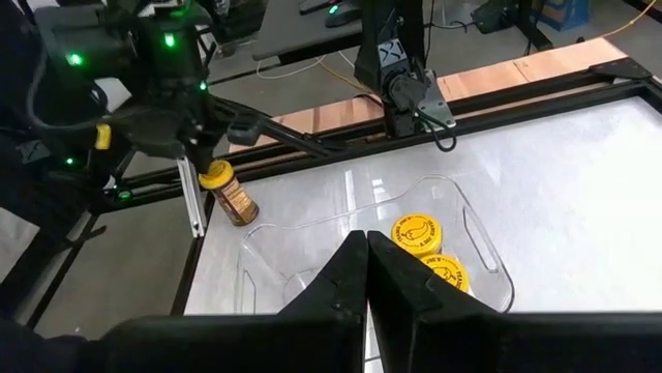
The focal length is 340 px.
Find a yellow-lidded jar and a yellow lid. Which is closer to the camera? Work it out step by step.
Yellow-lidded jar: at (219, 181), depth ≈ 47.7 cm
Yellow lid: at (417, 234), depth ≈ 32.8 cm
Comparison: 32.8 < 47.7
Closer: yellow lid
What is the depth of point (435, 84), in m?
0.628
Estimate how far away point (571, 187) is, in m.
0.440
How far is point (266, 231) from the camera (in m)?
0.526
